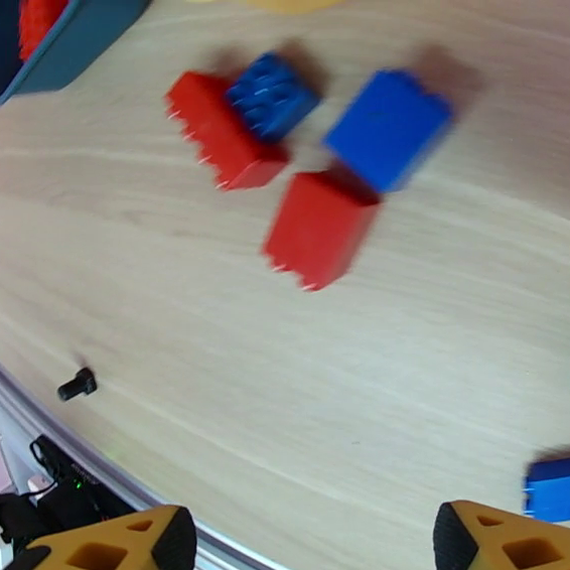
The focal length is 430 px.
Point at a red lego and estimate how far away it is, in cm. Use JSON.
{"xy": [321, 224], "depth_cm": 16.4}
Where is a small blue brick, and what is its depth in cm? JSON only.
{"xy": [271, 99], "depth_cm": 16.6}
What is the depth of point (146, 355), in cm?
28.1
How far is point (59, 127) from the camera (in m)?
0.261
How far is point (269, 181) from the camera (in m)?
0.197
